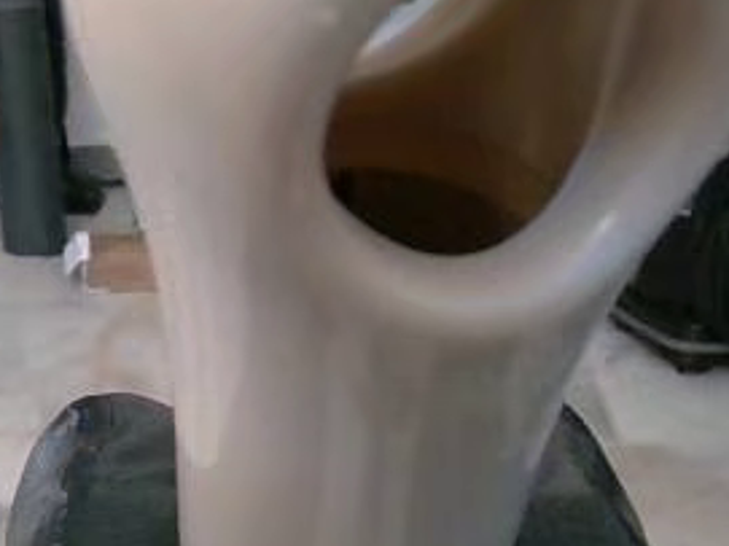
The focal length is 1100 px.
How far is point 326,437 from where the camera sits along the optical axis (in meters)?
0.056

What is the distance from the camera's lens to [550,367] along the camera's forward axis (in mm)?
59

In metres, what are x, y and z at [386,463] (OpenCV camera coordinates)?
(0.001, 0.010, 0.057)

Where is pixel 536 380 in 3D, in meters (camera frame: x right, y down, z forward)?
(0.009, 0.006, 0.059)

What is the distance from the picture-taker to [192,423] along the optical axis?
0.061 meters

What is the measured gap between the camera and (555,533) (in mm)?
74

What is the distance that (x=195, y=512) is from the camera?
2.51 inches

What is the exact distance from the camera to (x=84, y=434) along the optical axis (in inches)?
3.13

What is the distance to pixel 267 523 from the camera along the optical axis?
0.060 meters

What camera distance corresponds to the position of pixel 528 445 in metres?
0.061

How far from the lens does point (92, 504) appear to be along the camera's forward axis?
71 mm

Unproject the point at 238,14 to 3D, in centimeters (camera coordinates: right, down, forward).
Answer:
(-0.6, -1.2, 5.3)
